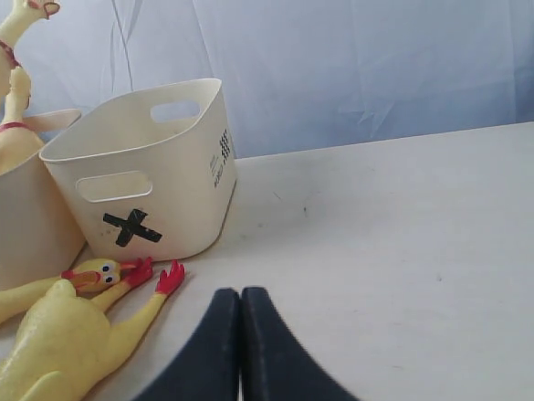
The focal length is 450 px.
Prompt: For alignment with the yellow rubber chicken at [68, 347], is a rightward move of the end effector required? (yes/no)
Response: No

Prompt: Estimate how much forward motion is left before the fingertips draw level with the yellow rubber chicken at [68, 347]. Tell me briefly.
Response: About 17.8 cm.

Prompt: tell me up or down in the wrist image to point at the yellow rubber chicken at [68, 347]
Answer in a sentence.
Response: Head down to aim at the yellow rubber chicken at [68, 347].

